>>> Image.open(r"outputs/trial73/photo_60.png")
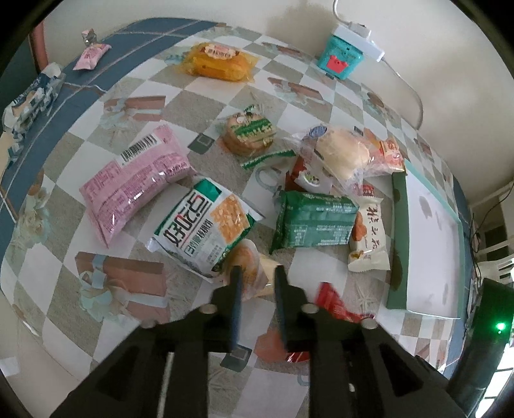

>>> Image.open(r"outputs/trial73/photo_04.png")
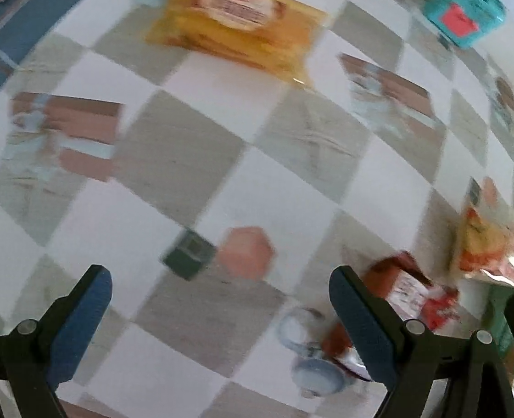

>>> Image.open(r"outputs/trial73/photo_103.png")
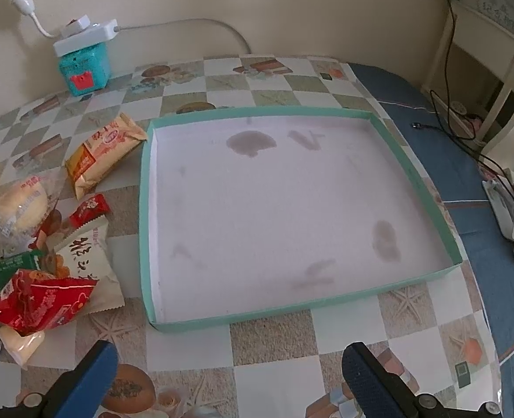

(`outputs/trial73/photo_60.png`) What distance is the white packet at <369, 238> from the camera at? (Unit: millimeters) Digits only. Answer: 186
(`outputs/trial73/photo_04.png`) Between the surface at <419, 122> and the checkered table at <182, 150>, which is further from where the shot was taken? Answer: surface at <419, 122>
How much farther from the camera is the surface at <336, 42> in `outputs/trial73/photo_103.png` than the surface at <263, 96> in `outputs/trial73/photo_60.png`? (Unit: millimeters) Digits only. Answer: 265
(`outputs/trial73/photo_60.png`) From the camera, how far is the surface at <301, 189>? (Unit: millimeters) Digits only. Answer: 182
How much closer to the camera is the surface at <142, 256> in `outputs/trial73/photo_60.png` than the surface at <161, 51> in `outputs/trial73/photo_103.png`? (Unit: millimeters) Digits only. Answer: 304
